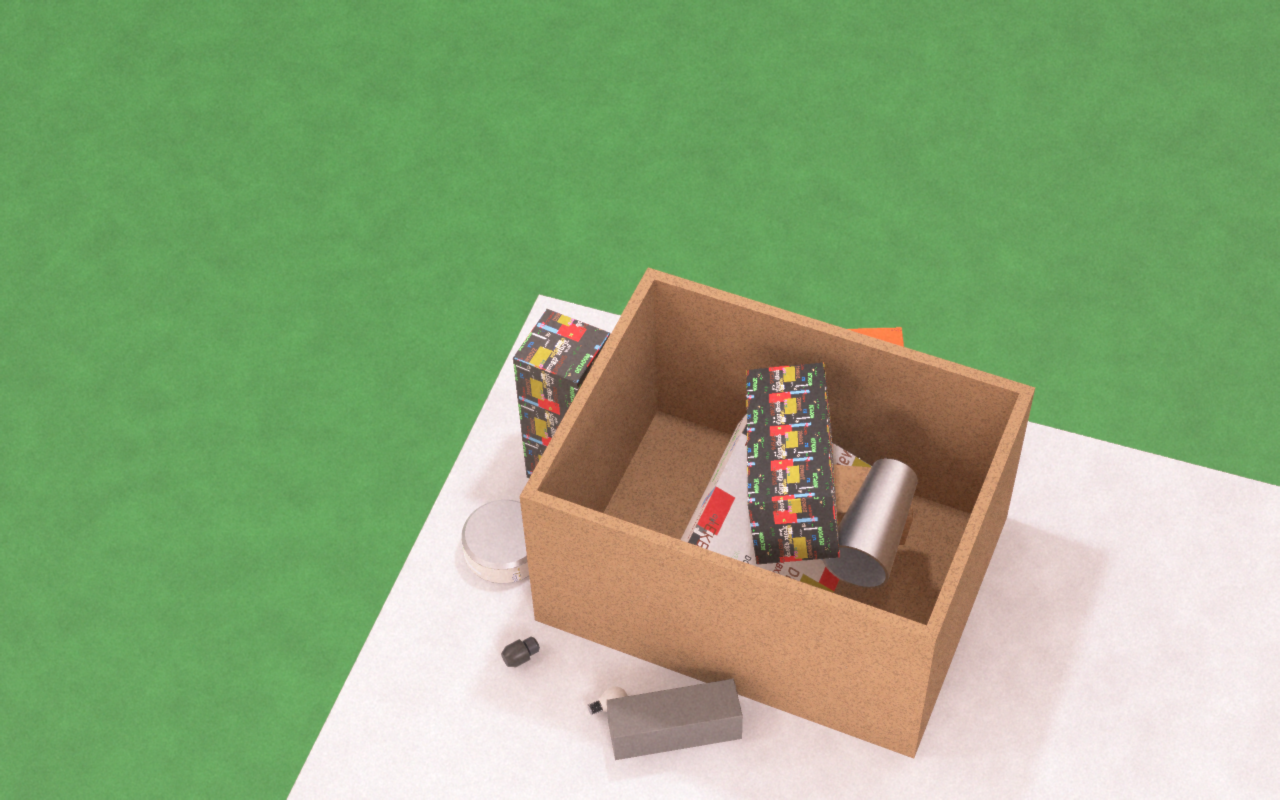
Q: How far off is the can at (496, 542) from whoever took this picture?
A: 6.7 feet
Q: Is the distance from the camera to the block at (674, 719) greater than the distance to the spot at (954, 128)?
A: no
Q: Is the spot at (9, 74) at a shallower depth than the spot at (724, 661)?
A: no
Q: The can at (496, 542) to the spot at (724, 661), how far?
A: 0.9 feet
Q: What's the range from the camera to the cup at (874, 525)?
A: 6.2 feet
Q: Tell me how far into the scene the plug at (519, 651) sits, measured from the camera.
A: 6.5 feet
